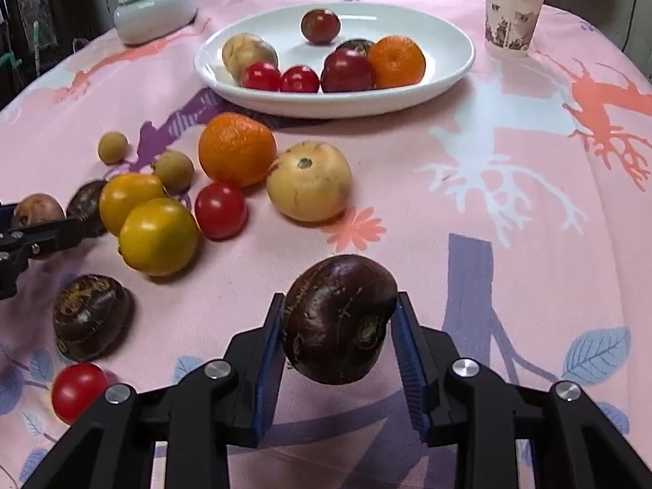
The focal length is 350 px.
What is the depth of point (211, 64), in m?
0.28
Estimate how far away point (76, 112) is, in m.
0.30
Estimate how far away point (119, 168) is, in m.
0.23
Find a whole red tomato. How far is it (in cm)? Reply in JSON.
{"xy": [298, 78], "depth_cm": 23.3}
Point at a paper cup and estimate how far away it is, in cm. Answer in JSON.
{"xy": [513, 1], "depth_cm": 27.8}
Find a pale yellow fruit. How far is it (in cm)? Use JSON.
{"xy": [308, 183], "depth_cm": 17.0}
